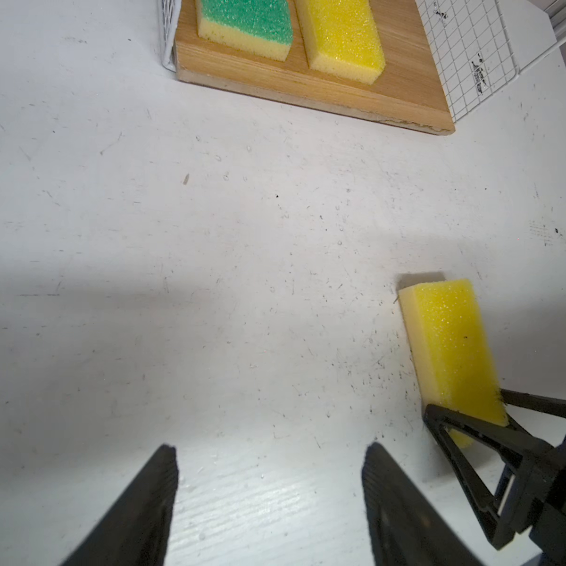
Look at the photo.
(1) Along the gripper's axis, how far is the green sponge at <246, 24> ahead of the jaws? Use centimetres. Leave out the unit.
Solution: 21.6
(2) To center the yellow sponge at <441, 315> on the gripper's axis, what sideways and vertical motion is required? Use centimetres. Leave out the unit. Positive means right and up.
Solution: 14.1, -5.2
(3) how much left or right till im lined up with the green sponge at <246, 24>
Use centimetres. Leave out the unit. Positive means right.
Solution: -1.2
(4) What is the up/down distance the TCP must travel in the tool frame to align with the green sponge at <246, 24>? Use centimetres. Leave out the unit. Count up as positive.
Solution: 13.6
